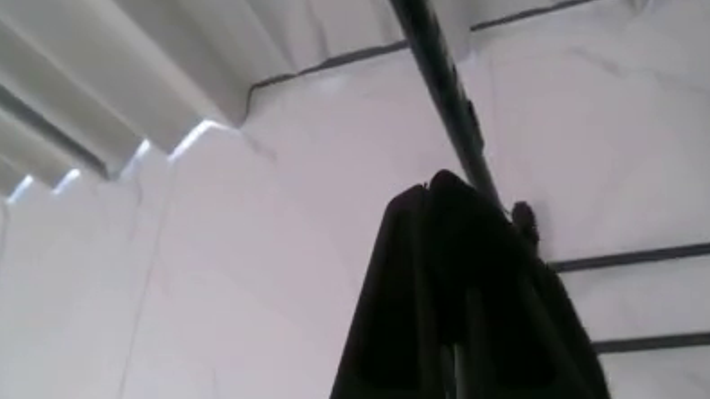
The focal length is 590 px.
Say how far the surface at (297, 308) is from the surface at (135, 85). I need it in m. Best guess: 0.645 m.
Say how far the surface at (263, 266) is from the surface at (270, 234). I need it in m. Best guess: 0.072 m.
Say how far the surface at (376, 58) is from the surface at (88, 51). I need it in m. Best guess: 0.615 m.
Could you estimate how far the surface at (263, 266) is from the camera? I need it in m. It's about 1.186 m away.
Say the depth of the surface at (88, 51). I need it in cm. Close to 126.1 cm.
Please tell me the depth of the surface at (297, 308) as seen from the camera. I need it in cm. 110.5 cm.
